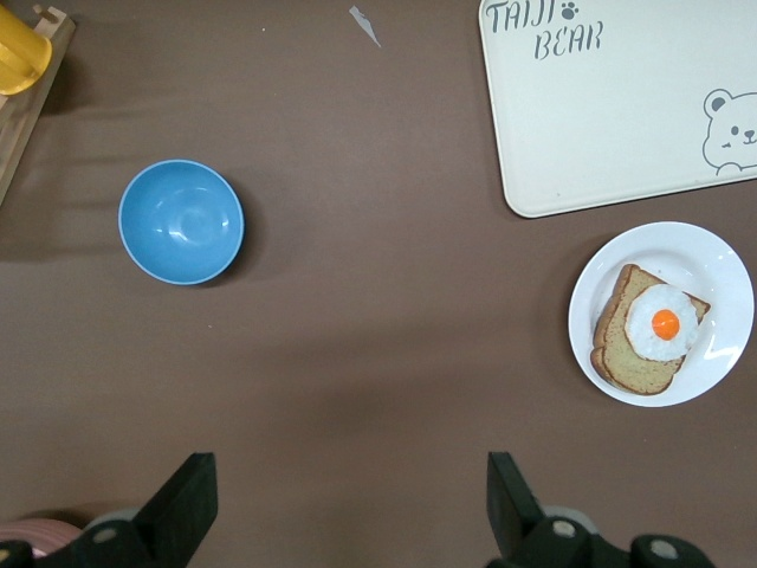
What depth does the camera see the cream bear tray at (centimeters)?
approximately 53.6 cm
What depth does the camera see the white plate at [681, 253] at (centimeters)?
approximately 54.1 cm
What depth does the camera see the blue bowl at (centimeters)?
approximately 53.3 cm
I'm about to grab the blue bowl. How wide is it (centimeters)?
approximately 13.2 cm
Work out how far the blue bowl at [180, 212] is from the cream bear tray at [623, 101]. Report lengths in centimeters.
approximately 53.8 cm
